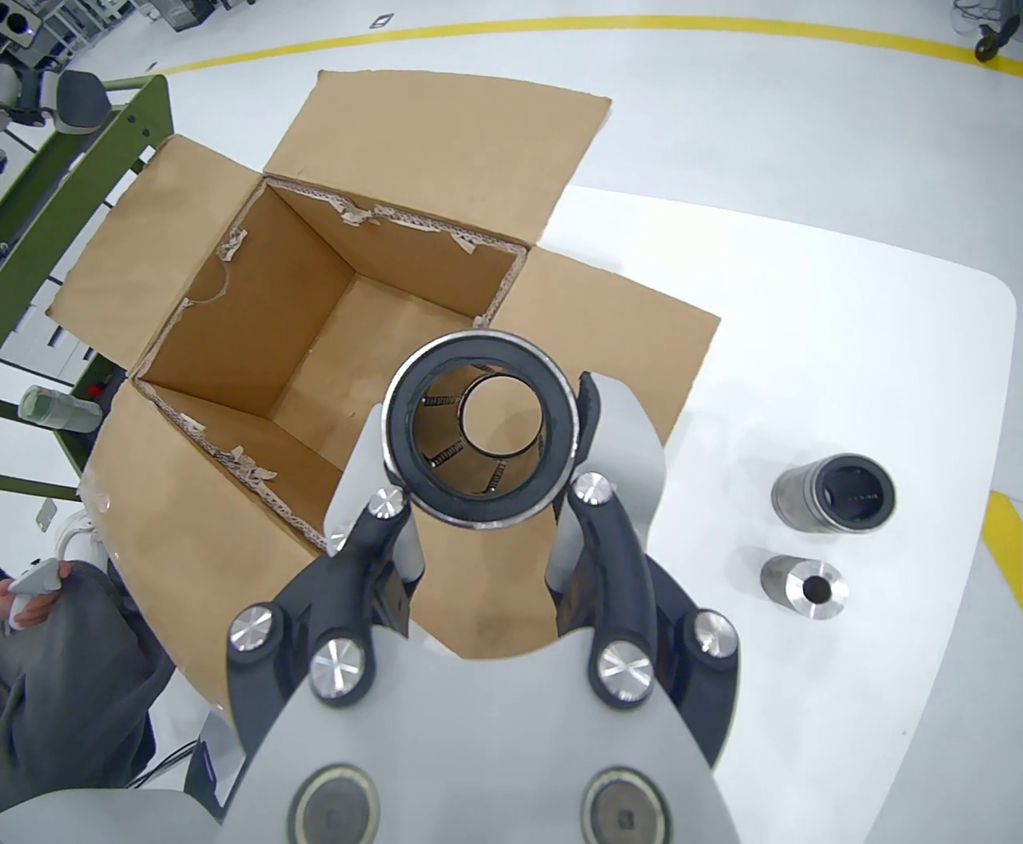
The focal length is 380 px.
> If the goal is to get the hollow metal cylinder at pixel 843,493 farther from the photo's vertical midline, should I tap its left or right side?
left
> Rotate the picture 90 degrees clockwise: which edge, bottom or top, is the box at pixel 260,308 now closer to?
top
